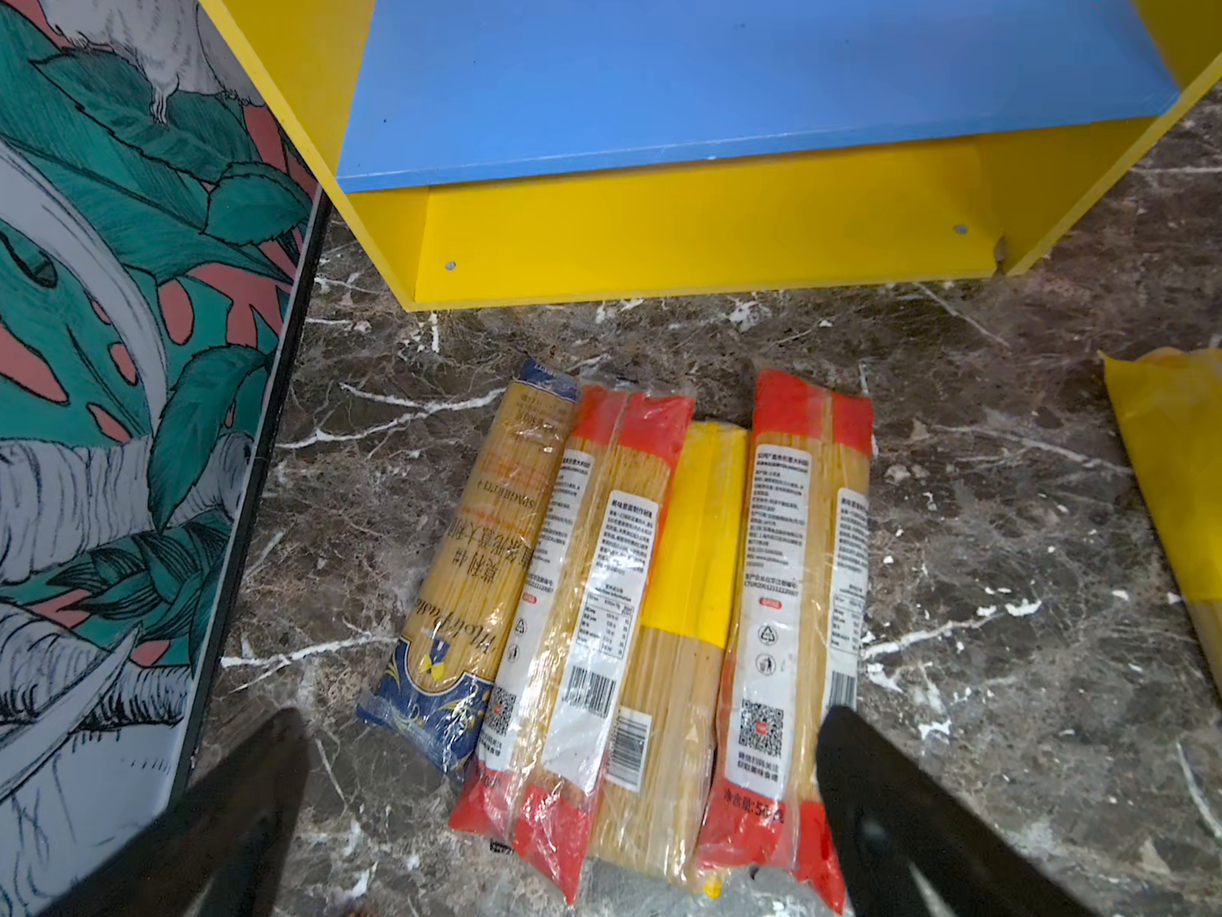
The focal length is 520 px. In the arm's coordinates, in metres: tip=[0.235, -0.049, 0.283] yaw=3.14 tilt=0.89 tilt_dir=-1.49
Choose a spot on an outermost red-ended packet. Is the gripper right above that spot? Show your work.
Outermost red-ended packet: pixel (791, 668)
Spot straight below the gripper: (603, 699)
Gap right in the picture ≈ 0.108 m
Gap up in the picture ≈ 0.015 m
Picture right, in the arm's axes = (cos(yaw), sin(yaw)) = (cos(3.14), sin(3.14)) = (-1.000, 0.002)
Picture up, in the arm's axes = (-sin(yaw), cos(yaw)) = (-0.002, -1.000)
Move = gap right · picture right + gap up · picture up = 0.108 · (-1.000, 0.002) + 0.015 · (-0.002, -1.000) = (-0.108, -0.015) m
New position = tip + move = (0.235, -0.049) + (-0.108, -0.015) = (0.127, -0.064) m
Length of the move = √((-0.108)² + (-0.015)²) = 0.109 m
Lined up (within 0.02 m)? 0.109 ≥ 0.02, so no
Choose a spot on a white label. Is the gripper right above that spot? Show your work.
White label: pixel (580, 725)
Spot straight below the gripper: (603, 699)
Gap right in the picture ≈ -0.014 m
Gap up in the picture ≈ -0.013 m
Picture right, in the arm's axes = (cos(yaw), sin(yaw)) = (cos(3.14), sin(3.14)) = (-1.000, 0.002)
Picture up, in the arm's axes = (-sin(yaw), cos(yaw)) = (-0.002, -1.000)
Move = gap right · picture right + gap up · picture up = -0.014 · (-1.000, 0.002) + (-0.013) · (-0.002, -1.000) = (0.014, 0.013) m
New position = tip + move = (0.235, -0.049) + (0.014, 0.013) = (0.249, -0.036) m
Length of the move = √(0.014² + 0.013²) = 0.019 m
Lined up (within 0.02 m)? 0.019 < 0.02, so yes
